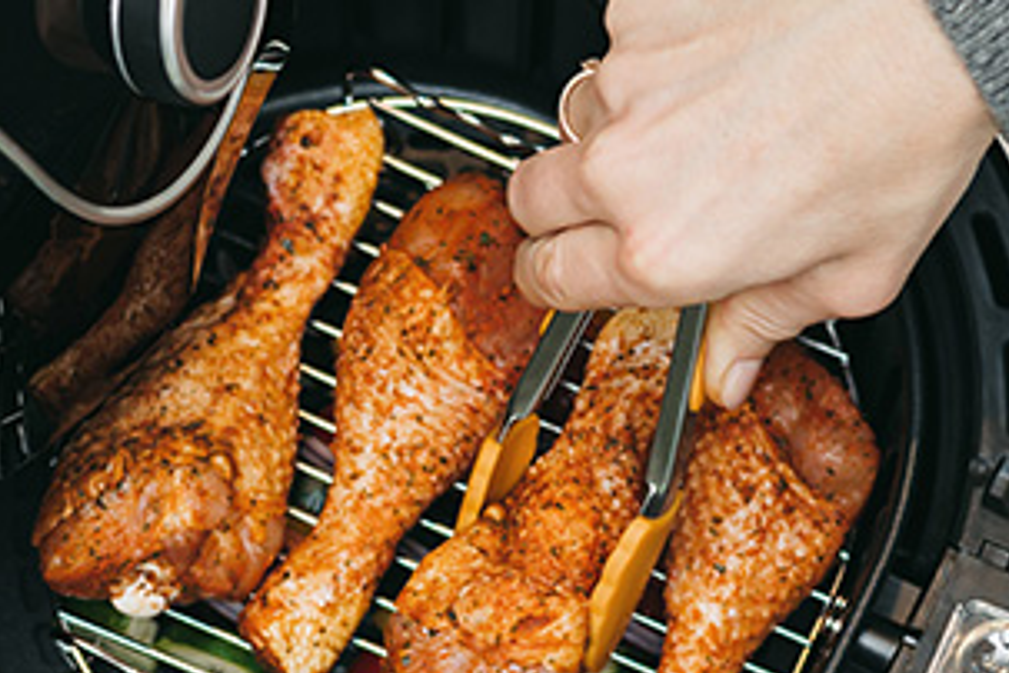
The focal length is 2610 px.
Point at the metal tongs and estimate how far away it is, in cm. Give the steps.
Position in the image: (661, 454)
Edge pixels: (587, 61), (601, 668)
Size in pixels = sqrt((601 - 587)^2 + (668 - 61)^2) = 607 px
True size: about 12.8 cm
Distance = focal length * true size / size in pixels = 2610 * 12.8 / 607 = 55.0 cm
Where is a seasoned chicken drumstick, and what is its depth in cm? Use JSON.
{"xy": [401, 414], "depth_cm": 57.5}
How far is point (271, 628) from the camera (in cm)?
55.7
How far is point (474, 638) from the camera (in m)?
0.55
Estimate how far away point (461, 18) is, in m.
0.63
